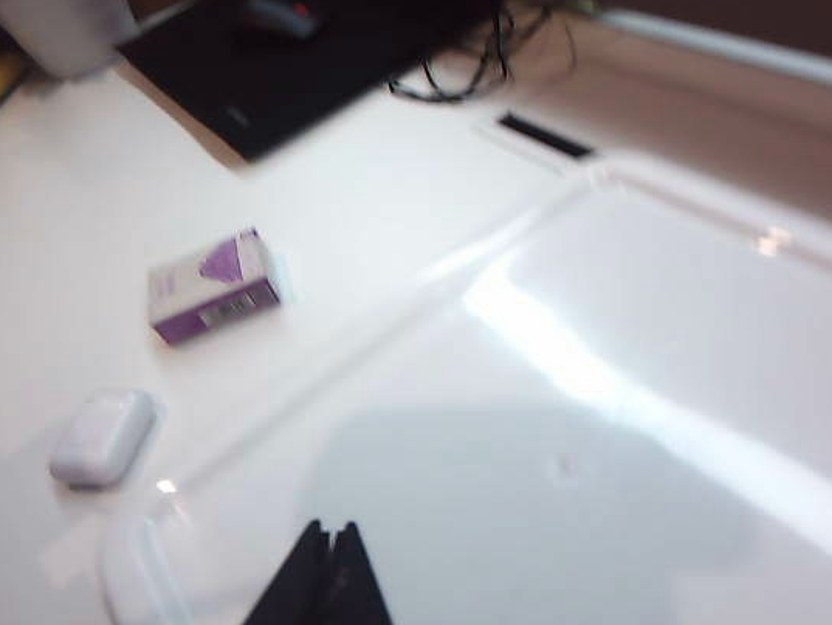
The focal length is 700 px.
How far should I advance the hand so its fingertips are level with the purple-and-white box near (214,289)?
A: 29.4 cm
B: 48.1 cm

A: 29.4 cm

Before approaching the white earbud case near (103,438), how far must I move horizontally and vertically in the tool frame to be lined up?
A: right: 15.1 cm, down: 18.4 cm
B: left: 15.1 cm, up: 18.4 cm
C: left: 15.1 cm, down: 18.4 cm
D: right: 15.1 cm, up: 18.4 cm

C: left: 15.1 cm, down: 18.4 cm

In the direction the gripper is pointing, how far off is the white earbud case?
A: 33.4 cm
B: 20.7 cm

B: 20.7 cm

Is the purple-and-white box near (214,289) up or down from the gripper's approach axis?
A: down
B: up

A: down

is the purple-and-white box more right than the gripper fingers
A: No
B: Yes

A: No

